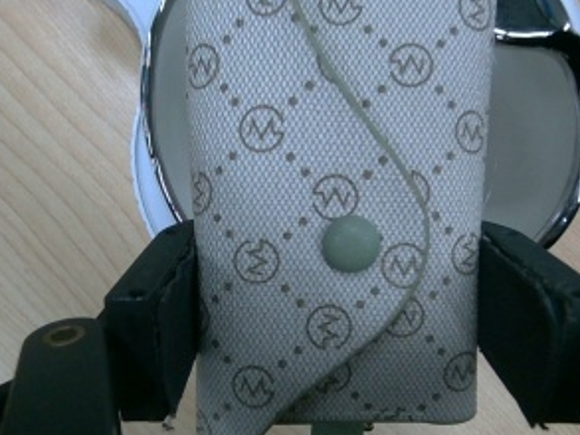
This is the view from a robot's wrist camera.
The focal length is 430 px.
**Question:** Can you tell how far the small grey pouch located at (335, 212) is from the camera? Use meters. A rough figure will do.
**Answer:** It's about 0.07 m away.

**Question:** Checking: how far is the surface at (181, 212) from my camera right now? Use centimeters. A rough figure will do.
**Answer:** Estimated at 13 cm.

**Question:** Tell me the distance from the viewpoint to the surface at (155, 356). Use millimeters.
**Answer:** Maybe 68 mm.

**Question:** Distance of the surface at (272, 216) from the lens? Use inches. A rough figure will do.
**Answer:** Somewhere near 3 in.

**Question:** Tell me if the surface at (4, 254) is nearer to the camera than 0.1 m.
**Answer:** No

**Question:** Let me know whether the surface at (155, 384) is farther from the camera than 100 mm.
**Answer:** No

